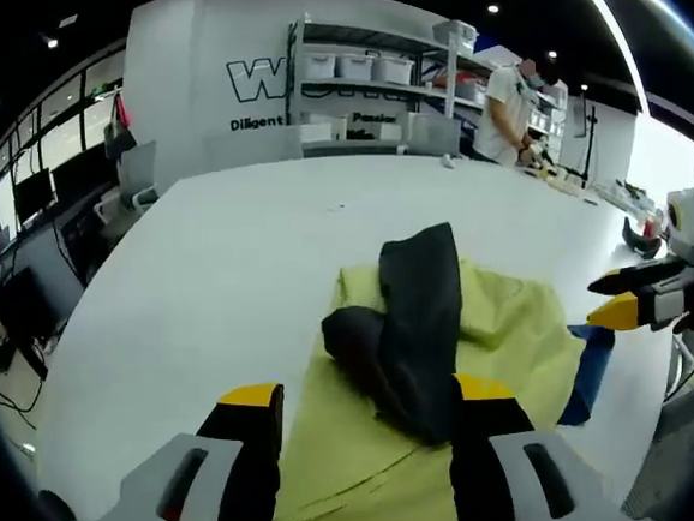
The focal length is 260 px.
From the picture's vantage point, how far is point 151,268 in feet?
0.979

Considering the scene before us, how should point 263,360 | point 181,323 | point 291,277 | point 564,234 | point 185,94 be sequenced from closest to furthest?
point 263,360, point 181,323, point 291,277, point 564,234, point 185,94

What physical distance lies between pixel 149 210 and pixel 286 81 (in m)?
2.244

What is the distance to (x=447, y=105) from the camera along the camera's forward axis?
2070mm

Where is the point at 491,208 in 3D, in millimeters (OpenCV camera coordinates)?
(336, -125, 519)

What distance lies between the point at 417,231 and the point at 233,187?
0.502 metres

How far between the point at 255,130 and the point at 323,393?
3.565 ft

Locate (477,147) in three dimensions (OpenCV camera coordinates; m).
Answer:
(0.784, -0.702, 1.298)

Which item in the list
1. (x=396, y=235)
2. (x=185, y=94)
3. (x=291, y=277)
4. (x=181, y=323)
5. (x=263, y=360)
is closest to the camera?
(x=263, y=360)

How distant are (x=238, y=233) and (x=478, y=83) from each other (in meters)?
3.312

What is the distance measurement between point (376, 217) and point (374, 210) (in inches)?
1.37

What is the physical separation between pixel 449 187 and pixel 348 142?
155.7cm

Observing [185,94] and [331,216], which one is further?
[185,94]

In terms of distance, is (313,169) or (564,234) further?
(313,169)

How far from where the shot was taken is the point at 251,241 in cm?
35.9

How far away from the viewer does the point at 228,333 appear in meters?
0.210

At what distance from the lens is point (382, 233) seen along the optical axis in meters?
0.381

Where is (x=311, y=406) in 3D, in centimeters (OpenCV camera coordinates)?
(-2.5, 9.9, 15.2)

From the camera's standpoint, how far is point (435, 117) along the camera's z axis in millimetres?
2101

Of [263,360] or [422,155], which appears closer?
[263,360]

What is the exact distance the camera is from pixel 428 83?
2.069 meters

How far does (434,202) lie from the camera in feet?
1.712

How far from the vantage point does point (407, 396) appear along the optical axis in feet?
0.450
